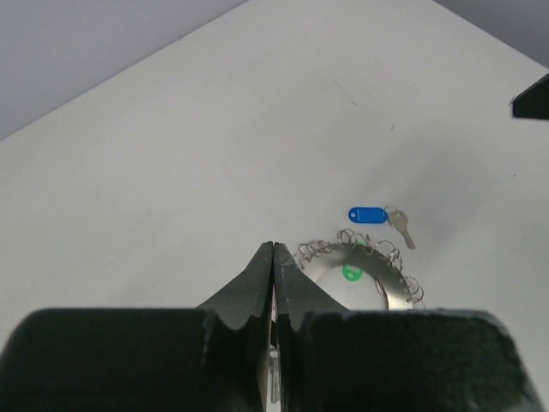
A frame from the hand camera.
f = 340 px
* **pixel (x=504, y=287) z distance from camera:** 15.3 inches.
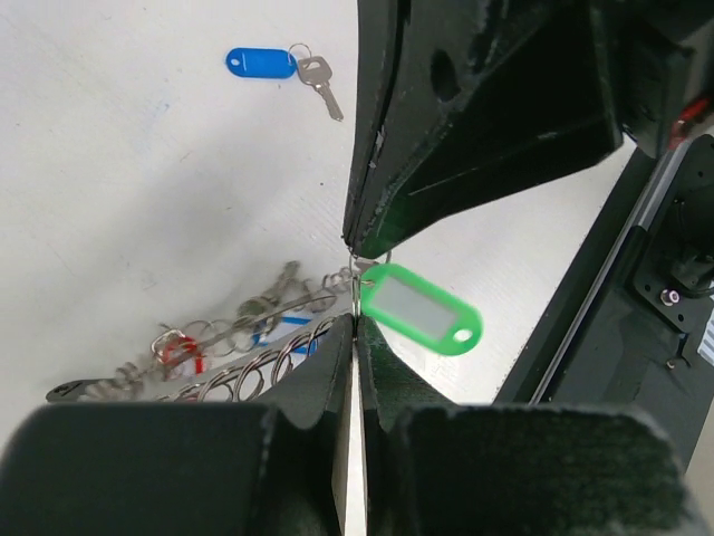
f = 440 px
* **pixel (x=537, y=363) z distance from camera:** 13.1 inches.
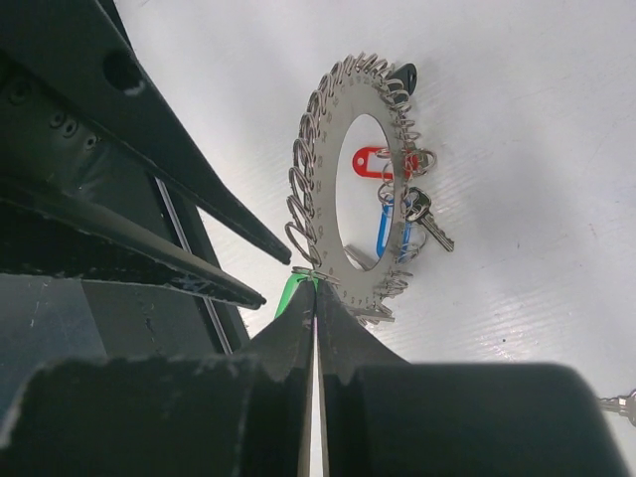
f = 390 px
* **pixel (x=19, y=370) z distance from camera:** 17.5 inches.
